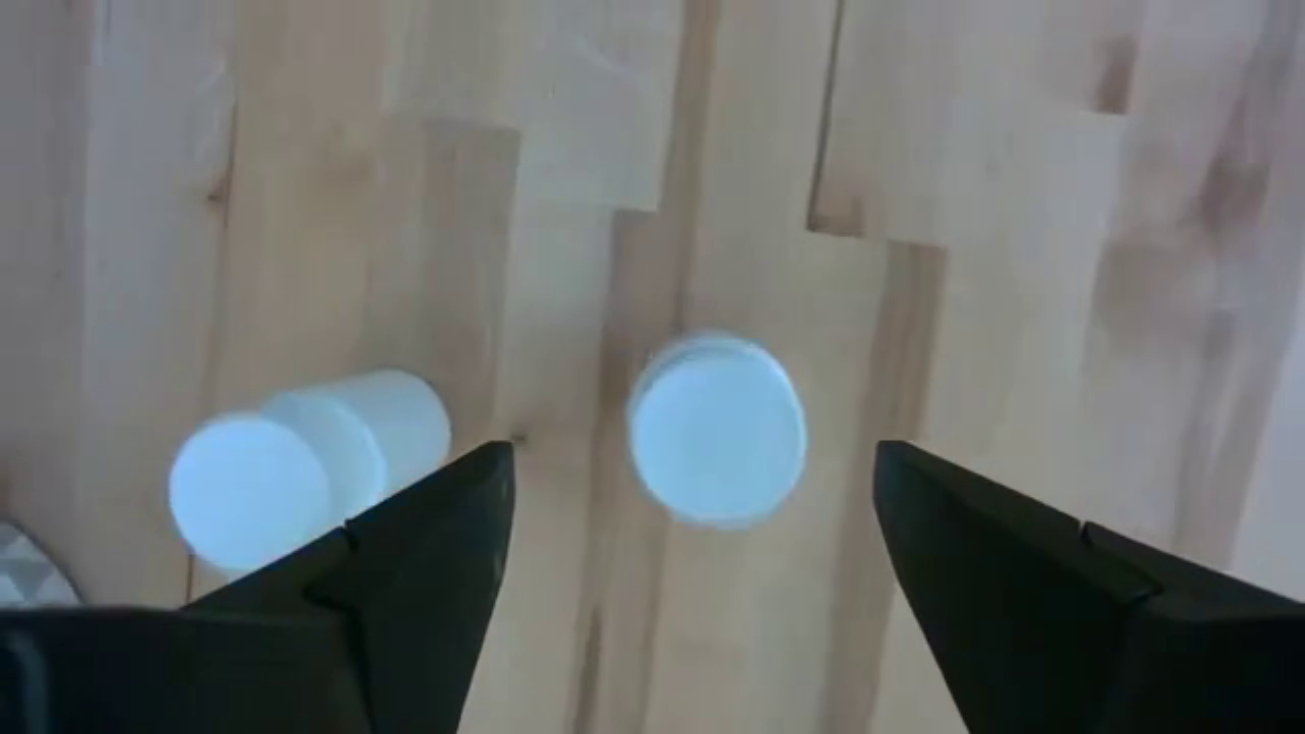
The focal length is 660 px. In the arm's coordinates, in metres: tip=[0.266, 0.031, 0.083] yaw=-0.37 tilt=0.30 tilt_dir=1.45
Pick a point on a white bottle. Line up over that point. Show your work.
White bottle: pixel (306, 469)
Where the gripper would land: (708, 452)
Gap right in the picture ≈ -0.083 m
Gap up in the picture ≈ -0.005 m
Picture right, in the arm's axes = (cos(yaw), sin(yaw)) = (cos(-0.37), sin(-0.37)) = (0.932, -0.362)
Picture up, in the arm's axes = (-sin(yaw), cos(yaw)) = (0.362, 0.932)
Move = gap right × picture right + gap up × picture up = -0.083 × (0.932, -0.362) + (-0.005) × (0.362, 0.932) = (-0.079, 0.025) m
Target = tip + move = (0.266, 0.031) + (-0.079, 0.025) = (0.187, 0.056) m
Distance to move = √((-0.079)² + 0.025²) = 0.083 m
Lined up before moving (within 0.02 m)? 0.083 ≥ 0.02, so no
